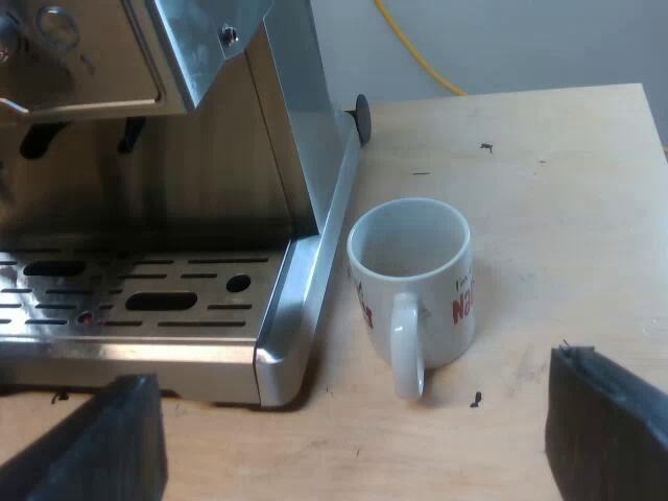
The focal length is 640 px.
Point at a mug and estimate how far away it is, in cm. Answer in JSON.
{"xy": [410, 282], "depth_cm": 39.5}
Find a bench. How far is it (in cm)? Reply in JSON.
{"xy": [543, 188], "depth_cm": 58.3}
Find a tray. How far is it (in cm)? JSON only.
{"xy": [157, 282], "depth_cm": 49.0}
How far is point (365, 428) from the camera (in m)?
0.431
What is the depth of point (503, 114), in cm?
68.4
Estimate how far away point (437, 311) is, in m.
0.415
